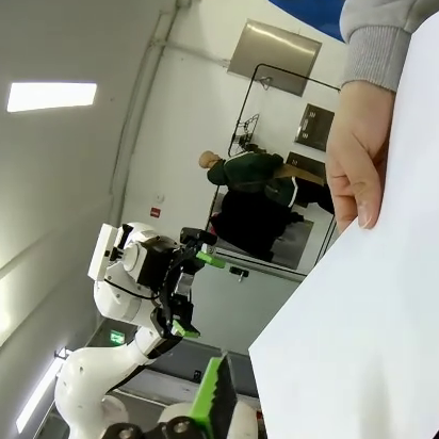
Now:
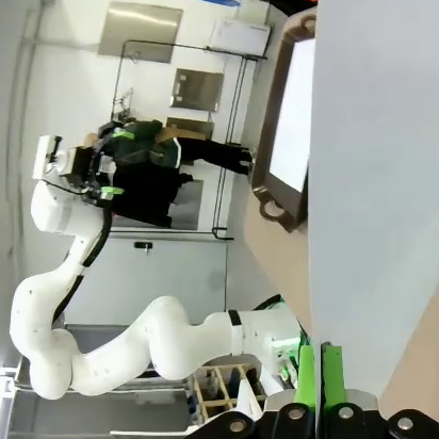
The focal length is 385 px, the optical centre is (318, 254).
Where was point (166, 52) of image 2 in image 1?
[299, 85]
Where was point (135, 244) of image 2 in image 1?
[232, 269]
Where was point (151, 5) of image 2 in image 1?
[289, 32]
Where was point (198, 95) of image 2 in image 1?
[325, 136]
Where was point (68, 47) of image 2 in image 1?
[199, 57]
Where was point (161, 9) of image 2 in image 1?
[299, 37]
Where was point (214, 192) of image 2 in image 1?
[322, 236]
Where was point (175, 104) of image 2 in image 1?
[299, 140]
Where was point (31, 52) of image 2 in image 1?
[159, 54]
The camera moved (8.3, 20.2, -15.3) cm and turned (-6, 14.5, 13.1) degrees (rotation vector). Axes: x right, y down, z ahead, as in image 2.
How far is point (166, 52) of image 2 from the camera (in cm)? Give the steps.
In image 1: (299, 85)
Lens distortion: too large to triangulate
Estimated depth ≈ 342.1 cm
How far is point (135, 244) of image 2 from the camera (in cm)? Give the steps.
In image 1: (232, 269)
Lens distortion: too large to triangulate
Estimated depth ≈ 409.7 cm
